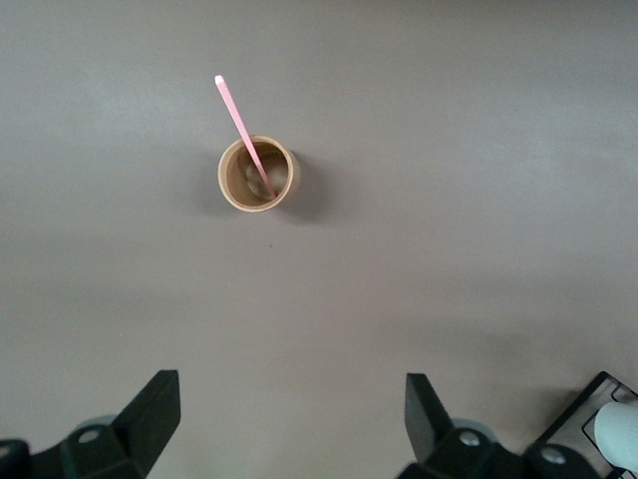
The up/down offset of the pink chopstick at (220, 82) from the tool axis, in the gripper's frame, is 17.8 cm up.
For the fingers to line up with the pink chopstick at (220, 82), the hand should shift 7.6 cm left.
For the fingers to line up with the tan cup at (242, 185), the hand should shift 8.7 cm left.
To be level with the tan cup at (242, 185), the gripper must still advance 34.5 cm.
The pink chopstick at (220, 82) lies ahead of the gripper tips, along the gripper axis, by 19.6 cm.
